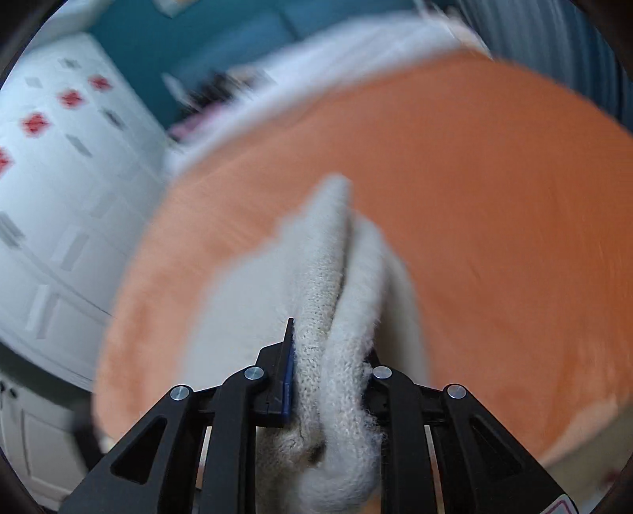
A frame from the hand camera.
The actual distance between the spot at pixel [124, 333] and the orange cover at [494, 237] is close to 74 cm.
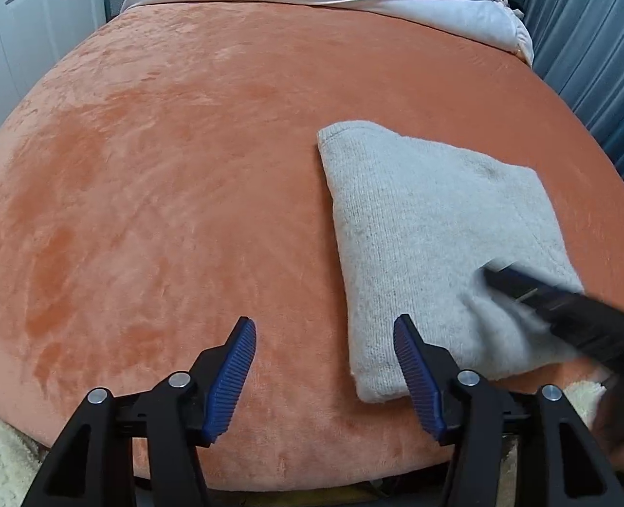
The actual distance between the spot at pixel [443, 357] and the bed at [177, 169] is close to 29 cm.
